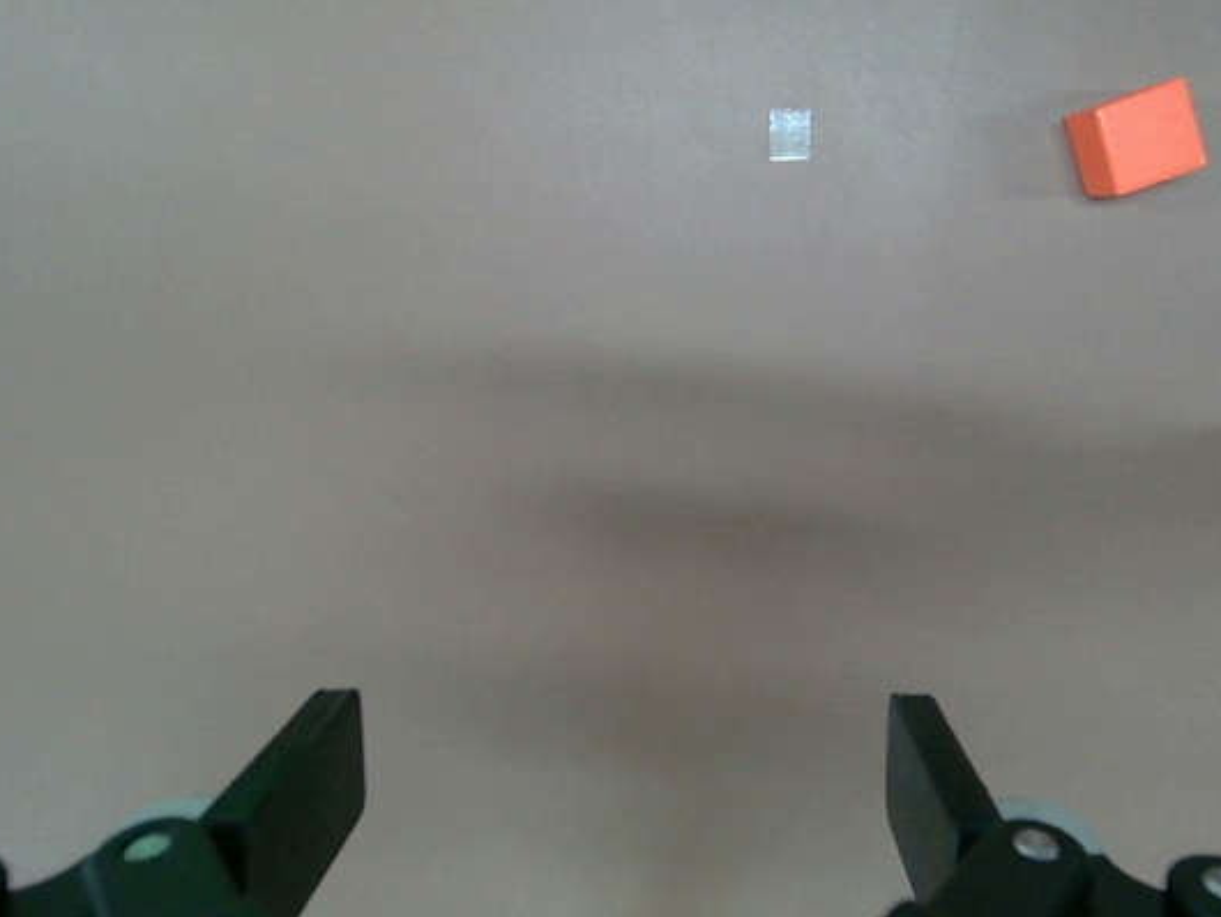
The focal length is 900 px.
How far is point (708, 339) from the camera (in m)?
0.562
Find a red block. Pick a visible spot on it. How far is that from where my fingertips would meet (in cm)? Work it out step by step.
Where the fingertips would meet: pixel (628, 714), depth: about 16.4 cm
Red block: pixel (1134, 141), depth: about 47.6 cm
Ahead = object depth - fingertip depth = 47.6 - 16.4 = 31.2 cm
Right of the fingertips: about 25.2 cm
Down from the fingertips: about -18.8 cm
Distance = sqrt(ahead^2 + right^2 + down^2) = sqrt(31.2^2 + 25.2^2 + (-18.8)^2) = 44.3 cm
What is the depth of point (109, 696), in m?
0.639
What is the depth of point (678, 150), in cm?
54.1
